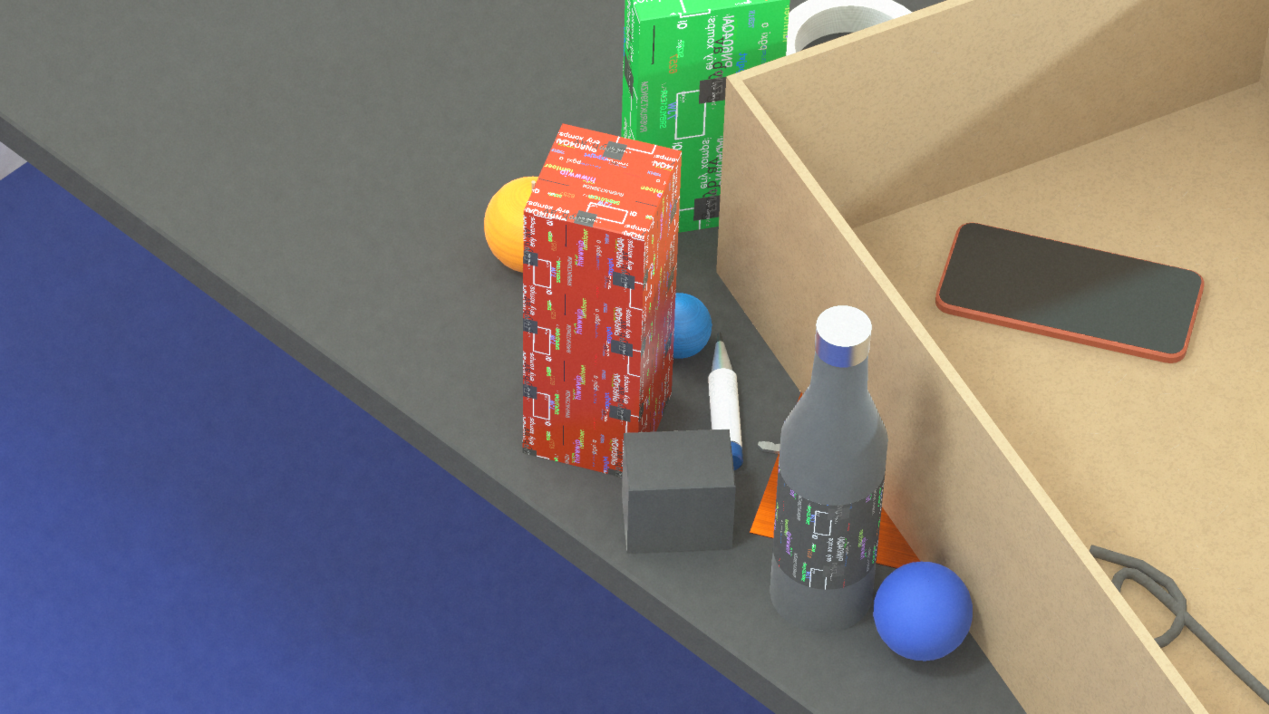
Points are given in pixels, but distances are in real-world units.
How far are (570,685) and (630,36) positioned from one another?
76.7 cm

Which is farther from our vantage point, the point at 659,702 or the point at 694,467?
the point at 659,702

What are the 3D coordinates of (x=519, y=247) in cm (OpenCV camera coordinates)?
(-7.0, -6.7, 265.7)

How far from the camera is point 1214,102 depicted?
9.190 feet

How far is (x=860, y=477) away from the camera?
2.412 meters

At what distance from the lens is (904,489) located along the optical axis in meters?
2.532

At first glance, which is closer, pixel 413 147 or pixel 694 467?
pixel 694 467

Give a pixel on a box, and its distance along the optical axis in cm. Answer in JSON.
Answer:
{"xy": [598, 296], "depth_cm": 247.2}

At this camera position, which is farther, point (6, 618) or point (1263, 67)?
point (6, 618)

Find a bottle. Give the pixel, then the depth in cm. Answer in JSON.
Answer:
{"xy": [830, 485], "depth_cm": 241.1}

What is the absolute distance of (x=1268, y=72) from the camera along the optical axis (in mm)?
2800

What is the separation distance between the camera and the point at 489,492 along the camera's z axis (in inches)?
102.26

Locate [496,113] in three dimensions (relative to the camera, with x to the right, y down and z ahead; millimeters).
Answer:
(-89, -156, 2785)

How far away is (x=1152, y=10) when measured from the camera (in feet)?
8.887

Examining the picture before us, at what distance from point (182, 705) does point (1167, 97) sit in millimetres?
910

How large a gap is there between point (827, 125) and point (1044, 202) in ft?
0.591

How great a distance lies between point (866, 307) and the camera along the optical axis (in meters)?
2.490

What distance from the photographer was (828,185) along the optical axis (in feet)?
8.785

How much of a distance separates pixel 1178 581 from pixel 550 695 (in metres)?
0.801
